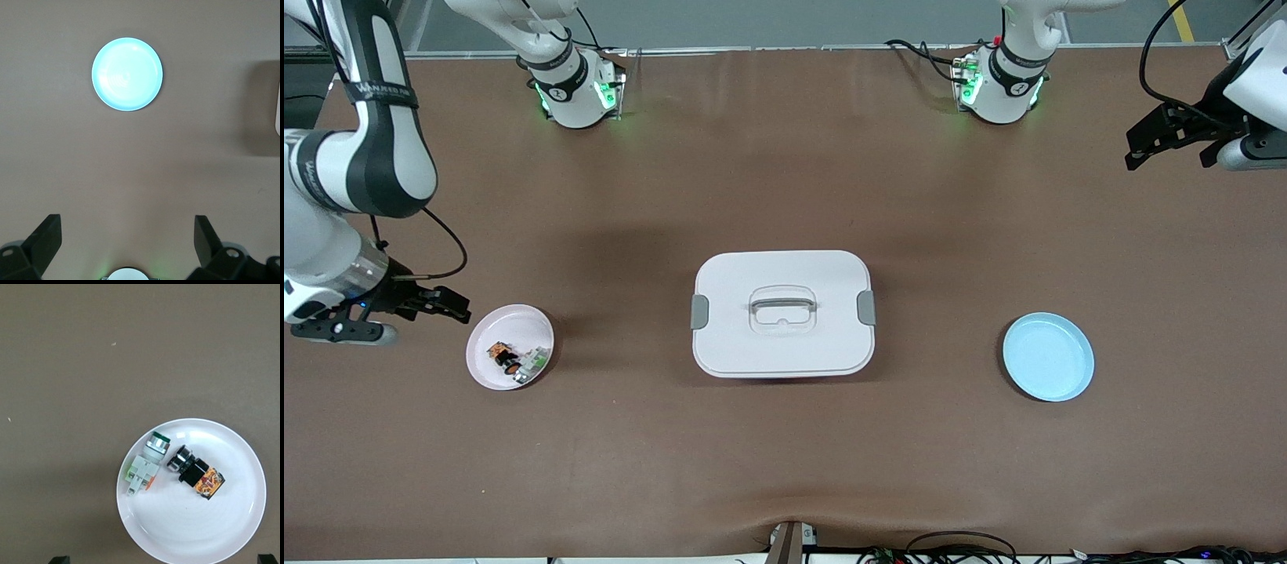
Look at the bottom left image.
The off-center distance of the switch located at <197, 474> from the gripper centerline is 28 mm to the right.
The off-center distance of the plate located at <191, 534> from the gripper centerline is 22 mm to the right.
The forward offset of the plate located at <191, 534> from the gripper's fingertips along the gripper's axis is 234 mm.
